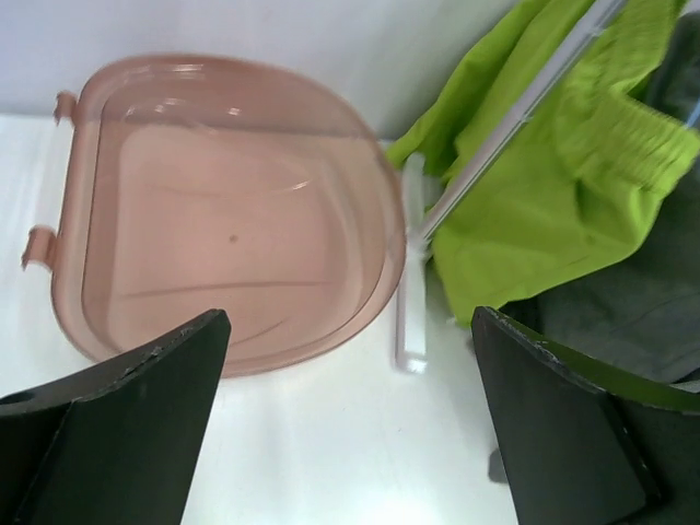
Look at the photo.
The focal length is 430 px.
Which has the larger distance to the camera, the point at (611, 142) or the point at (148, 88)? point at (148, 88)
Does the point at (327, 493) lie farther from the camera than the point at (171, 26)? No.
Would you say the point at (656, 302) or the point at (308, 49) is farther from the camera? point at (308, 49)
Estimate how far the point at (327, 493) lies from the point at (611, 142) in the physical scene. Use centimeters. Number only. 41.0
